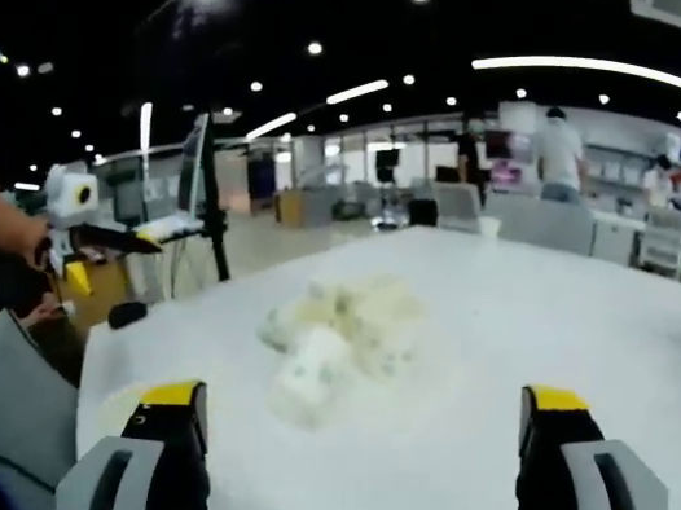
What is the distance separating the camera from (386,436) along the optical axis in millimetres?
211

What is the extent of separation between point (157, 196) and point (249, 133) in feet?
7.711

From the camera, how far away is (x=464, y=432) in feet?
0.652

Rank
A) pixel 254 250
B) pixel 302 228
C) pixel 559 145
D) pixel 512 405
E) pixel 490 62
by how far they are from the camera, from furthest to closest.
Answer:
1. pixel 302 228
2. pixel 254 250
3. pixel 490 62
4. pixel 559 145
5. pixel 512 405

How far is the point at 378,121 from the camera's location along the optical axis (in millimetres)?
5275

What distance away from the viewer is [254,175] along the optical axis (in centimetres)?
541.3

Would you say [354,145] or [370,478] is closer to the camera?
[370,478]

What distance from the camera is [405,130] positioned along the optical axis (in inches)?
203.89

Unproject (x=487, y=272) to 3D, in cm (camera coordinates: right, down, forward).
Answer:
(35.4, 4.0, 59.7)

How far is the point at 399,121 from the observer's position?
5155mm

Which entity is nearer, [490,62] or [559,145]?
[559,145]

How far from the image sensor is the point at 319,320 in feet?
1.098

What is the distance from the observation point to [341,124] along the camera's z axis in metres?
5.386

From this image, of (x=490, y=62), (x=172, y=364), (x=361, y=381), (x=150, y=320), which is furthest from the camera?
(x=490, y=62)

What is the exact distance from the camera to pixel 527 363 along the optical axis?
0.274m

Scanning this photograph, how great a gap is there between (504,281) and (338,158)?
17.565ft

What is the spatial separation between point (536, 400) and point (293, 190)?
209.89 inches

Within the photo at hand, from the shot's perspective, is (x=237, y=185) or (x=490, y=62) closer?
(x=490, y=62)

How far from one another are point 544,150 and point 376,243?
1908mm

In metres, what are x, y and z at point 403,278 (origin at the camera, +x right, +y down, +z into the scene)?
(0.139, 0.053, 0.596)

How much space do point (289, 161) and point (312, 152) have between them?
1.693 feet

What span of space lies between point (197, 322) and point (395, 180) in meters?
4.867

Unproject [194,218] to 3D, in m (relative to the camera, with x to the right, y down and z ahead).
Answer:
(-0.328, -0.085, 0.553)
